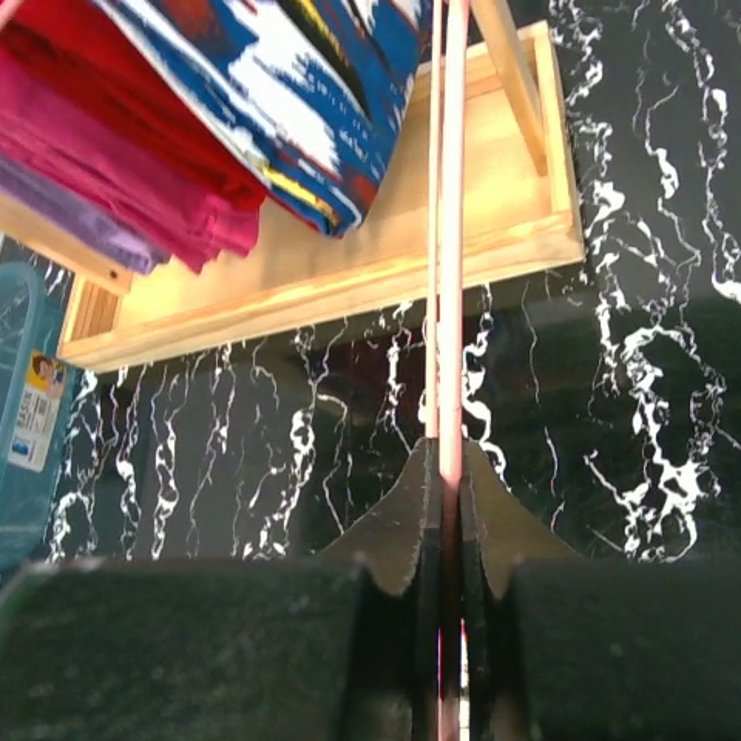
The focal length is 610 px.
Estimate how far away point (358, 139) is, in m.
0.440
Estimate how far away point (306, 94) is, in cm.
39.7
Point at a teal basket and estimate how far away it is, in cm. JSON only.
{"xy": [11, 409], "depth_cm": 60.2}
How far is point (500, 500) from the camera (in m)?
0.104
